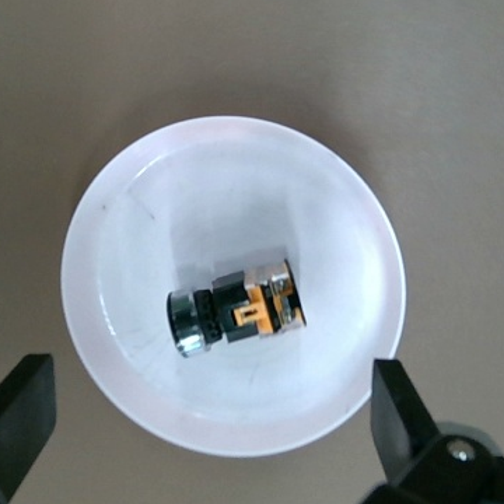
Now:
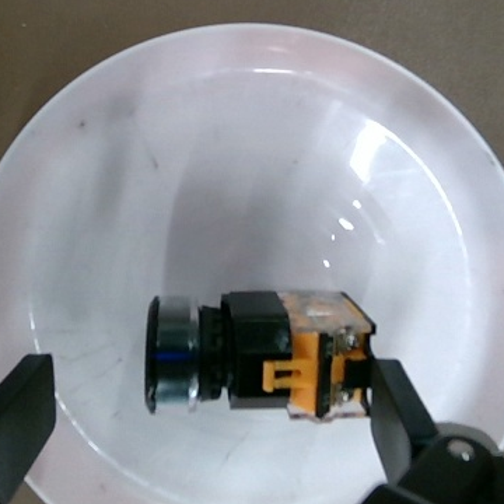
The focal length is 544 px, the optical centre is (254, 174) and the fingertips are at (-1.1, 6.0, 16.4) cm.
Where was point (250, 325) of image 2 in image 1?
[221, 292]
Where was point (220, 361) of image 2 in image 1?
[211, 317]
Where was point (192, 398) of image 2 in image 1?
[202, 343]
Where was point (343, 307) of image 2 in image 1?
[280, 267]
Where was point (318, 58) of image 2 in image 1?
[221, 128]
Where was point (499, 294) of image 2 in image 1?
[376, 231]
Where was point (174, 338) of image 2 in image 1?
[182, 313]
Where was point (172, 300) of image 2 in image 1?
[179, 292]
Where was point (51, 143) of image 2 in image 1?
[90, 223]
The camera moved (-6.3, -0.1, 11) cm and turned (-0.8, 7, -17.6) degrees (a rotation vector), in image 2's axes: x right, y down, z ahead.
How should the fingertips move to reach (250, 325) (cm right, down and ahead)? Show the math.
Match in image 1: (221, 292)
Lens distortion: small
Without the rotation = (221, 292) rotated by (0.8, -7, 17.6) degrees = (121, 260)
Parallax in x = 121 - 250 = -129 px
Pixels from centre = 121 - 254 = -133 px
Depth = (focal length * move right - pixels from centre * move ahead) / parallax = (544 * (-6.3) - (-133) * 11) / (-129) = (-3427.2 - (-1463)) / (-129) = -1964.2 / (-129) = 15.2 cm
Right of the camera = (x - centre x) * depth / focal length = (250 - 254) * 15.2 / 544 = -0.1 cm
Down from the camera = (y - centre y) * depth / focal length = (325 - 174) * 15.2 / 544 = 4.2 cm
Offset = (right, down, depth) - fingertips = (-0.1, 4.2, 15.2) - (-1.1, 6.0, 16.4) = (1.0, -1.8, -1.2) cm
Is that point where the fingertips would close? no
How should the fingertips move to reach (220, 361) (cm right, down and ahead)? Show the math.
Match in image 1: (211, 317)
Lens distortion: small
Without the rotation = (211, 317) rotated by (0.8, -7, 17.6) degrees = (103, 282)
Parallax in x = 103 - 220 = -117 px
Pixels from centre = 103 - 254 = -151 px
Depth = (focal length * move right - pixels from centre * move ahead) / parallax = (544 * (-6.3) - (-151) * 11) / (-117) = (-3427.2 - (-1661)) / (-117) = -1766.2 / (-117) = 15.1 cm
Right of the camera = (x - centre x) * depth / focal length = (220 - 254) * 15.1 / 544 = -0.9 cm
Down from the camera = (y - centre y) * depth / focal length = (361 - 174) * 15.1 / 544 = 5.2 cm
Offset = (right, down, depth) - fingertips = (-0.9, 5.2, 15.1) - (-1.1, 6.0, 16.4) = (0.2, -0.8, -1.3) cm
Is that point where the fingertips would close? yes
